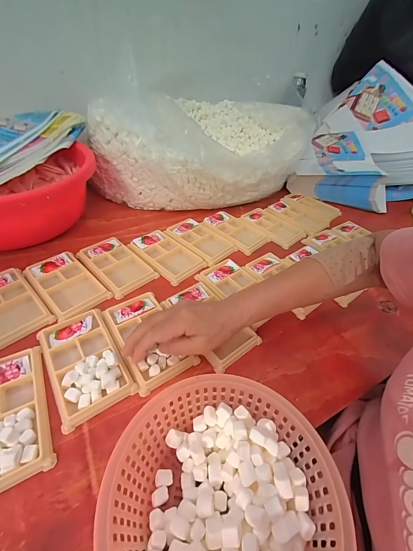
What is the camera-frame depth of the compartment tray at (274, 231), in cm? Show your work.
Edges: (250, 211), (297, 242)
True size parallel to the image plane: about 12.7 cm
Apparent size = sqrt((297 - 250)^2 + (242 - 211)^2) = 56 px
Focal length: about 250 px
Depth = focal length * true size / apparent size = 250 * 12.7 / 56 = 56.7 cm
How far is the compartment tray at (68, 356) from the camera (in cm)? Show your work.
Edges: (54, 324), (98, 414)
True size parallel to the image plane: about 11.9 cm
Apparent size = sqrt((98 - 54)^2 + (414 - 324)^2) = 100 px
Depth = focal length * true size / apparent size = 250 * 11.9 / 100 = 29.8 cm
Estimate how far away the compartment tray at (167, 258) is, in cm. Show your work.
Edges: (128, 245), (206, 266)
True size parallel to the image plane: about 15.0 cm
Apparent size = sqrt((206 - 128)^2 + (266 - 245)^2) = 81 px
Depth = focal length * true size / apparent size = 250 * 15.0 / 81 = 46.3 cm
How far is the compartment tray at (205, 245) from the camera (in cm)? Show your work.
Edges: (165, 231), (236, 250)
True size parallel to the image plane: about 15.0 cm
Apparent size = sqrt((236 - 165)^2 + (250 - 231)^2) = 73 px
Depth = focal length * true size / apparent size = 250 * 15.0 / 73 = 51.4 cm
